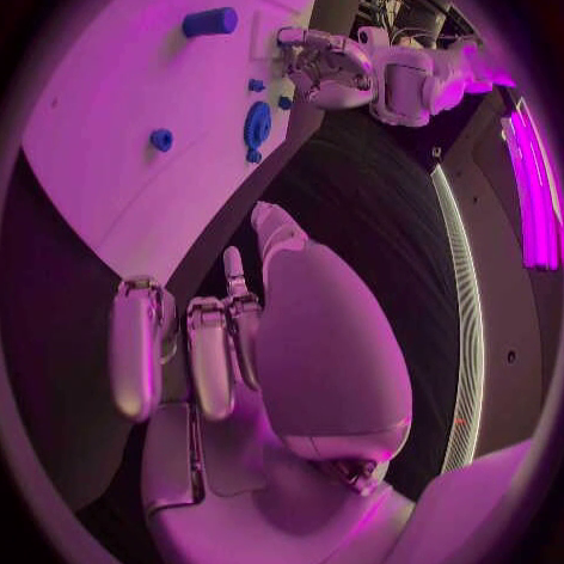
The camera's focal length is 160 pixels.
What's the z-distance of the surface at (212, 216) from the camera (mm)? 237
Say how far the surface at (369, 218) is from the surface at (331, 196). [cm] 29.1
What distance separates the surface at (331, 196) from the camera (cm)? 93.3
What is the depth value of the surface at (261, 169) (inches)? 12.6
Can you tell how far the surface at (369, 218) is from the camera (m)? 0.966
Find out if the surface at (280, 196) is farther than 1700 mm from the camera no
